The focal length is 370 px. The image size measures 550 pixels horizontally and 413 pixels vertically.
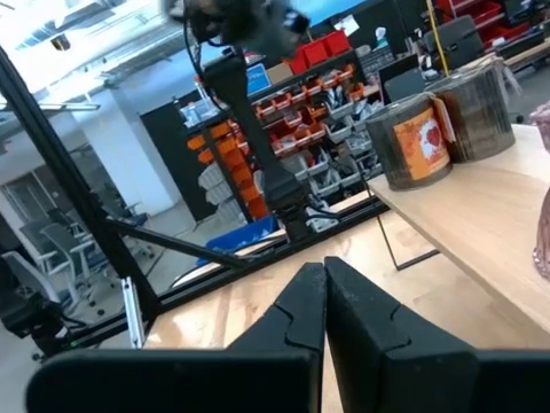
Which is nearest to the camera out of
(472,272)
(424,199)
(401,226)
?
(472,272)

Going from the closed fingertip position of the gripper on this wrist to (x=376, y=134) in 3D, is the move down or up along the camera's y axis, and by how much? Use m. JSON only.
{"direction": "up", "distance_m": 0.102}

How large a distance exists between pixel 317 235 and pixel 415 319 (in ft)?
2.384

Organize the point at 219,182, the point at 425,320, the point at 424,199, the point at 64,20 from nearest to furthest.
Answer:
the point at 425,320, the point at 424,199, the point at 219,182, the point at 64,20

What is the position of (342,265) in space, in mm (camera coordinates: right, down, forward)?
(18, 16, 96)

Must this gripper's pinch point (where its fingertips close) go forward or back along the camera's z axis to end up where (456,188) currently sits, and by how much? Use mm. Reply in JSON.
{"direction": "forward", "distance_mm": 258}

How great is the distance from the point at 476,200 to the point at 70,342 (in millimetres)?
904

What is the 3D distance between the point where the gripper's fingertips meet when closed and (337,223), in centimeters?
69.4

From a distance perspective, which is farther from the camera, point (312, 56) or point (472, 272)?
point (312, 56)

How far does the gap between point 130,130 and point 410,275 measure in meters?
4.973

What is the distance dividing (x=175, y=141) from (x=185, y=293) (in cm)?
410.3

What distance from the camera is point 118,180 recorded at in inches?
195.60

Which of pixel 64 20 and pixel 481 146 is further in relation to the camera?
pixel 64 20

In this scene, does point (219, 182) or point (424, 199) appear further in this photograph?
point (219, 182)

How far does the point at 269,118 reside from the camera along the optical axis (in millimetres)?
2406

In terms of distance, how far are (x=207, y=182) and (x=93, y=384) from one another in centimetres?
295.3

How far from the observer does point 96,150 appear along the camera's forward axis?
16.038ft

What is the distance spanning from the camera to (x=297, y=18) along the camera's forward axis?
0.432m

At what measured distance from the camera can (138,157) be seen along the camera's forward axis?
4.956m

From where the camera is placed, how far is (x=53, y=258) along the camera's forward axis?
3.794 meters

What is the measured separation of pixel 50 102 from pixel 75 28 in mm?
1331

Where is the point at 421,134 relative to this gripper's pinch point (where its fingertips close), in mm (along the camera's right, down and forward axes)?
(145, -97, 285)

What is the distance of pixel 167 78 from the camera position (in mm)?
4875

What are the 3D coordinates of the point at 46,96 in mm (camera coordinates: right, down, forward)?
(-2841, -1360, 4627)

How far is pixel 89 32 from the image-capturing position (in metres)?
4.210

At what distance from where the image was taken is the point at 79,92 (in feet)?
15.566

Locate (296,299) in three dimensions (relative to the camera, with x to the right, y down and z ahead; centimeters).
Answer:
(0.4, 1.9, 7.5)
